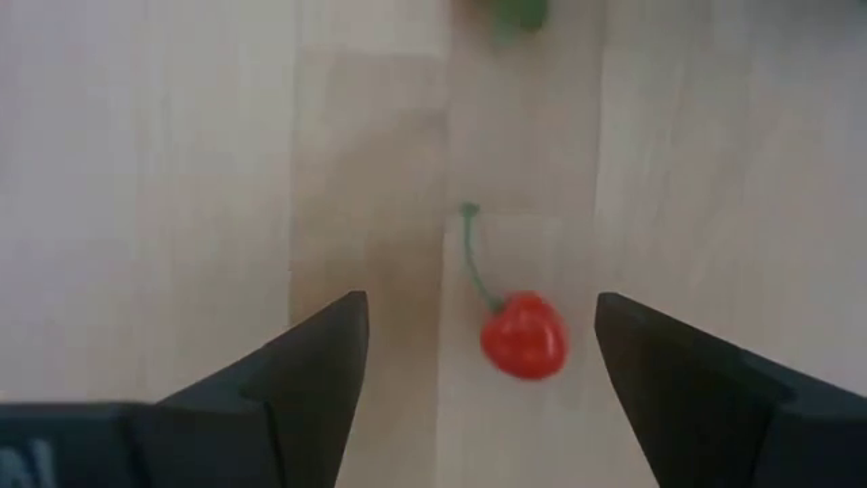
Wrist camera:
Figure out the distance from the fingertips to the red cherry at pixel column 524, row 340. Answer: 25 millimetres
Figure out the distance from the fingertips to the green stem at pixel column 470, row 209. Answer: 43 millimetres
